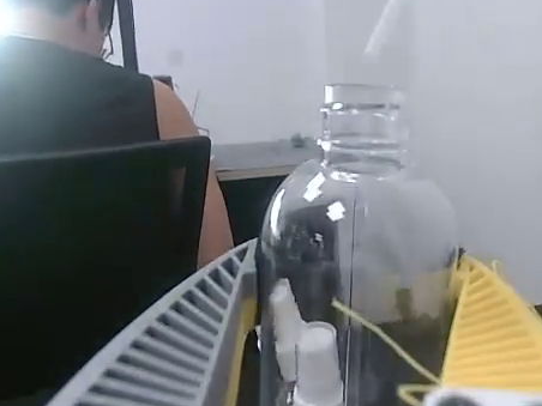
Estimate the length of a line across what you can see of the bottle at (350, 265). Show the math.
Real size ≈ 4.2 cm
Edges: (258, 266), (452, 264)
Apparent size = √((452 − 258)² + (266 − 264)²) = 194 px
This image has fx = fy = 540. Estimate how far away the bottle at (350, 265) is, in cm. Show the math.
Distance = focal length × real size / apparent size = 540 × 4.2 / 194 = 11.7 cm
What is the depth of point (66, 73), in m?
0.716
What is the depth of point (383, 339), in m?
0.112
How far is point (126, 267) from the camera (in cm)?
61.6
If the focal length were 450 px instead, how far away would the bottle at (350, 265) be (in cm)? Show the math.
Distance = focal length × real size / apparent size = 450 × 4.2 / 194 = 9.7 cm
